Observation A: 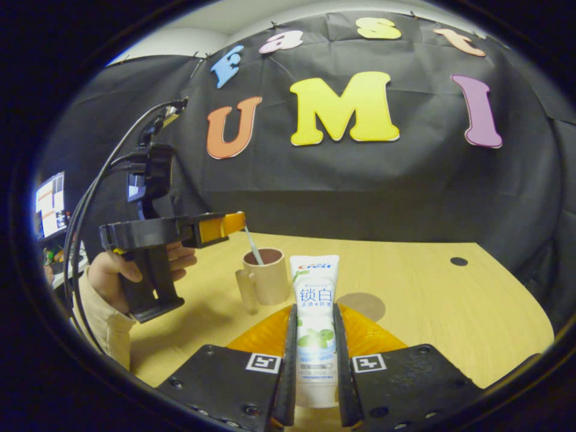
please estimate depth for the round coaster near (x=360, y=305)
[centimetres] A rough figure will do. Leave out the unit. 29
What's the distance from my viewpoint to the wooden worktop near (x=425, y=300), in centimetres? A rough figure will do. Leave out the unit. 25
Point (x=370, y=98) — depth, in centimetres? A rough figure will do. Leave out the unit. 46
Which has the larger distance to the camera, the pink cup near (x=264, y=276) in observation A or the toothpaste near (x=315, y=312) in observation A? pink cup
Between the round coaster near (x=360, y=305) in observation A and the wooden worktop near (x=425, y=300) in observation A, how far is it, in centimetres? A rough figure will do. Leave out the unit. 13
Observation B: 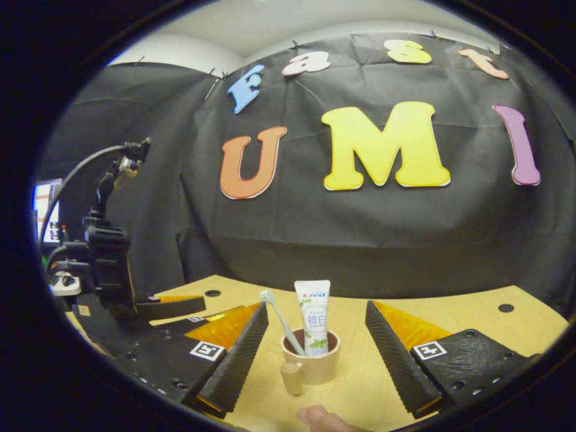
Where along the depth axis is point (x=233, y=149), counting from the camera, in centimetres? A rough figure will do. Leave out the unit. 76
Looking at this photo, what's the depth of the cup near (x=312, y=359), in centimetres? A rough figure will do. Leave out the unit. 17
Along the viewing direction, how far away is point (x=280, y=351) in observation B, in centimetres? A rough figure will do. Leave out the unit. 28
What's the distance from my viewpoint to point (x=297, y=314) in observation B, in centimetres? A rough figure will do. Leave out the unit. 43
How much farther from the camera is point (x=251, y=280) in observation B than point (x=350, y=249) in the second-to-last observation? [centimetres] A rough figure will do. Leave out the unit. 13
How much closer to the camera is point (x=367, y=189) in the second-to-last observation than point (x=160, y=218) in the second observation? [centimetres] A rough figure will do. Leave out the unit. 30
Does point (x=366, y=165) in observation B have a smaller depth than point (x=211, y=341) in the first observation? no
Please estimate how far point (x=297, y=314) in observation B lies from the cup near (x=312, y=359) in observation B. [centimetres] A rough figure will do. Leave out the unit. 27
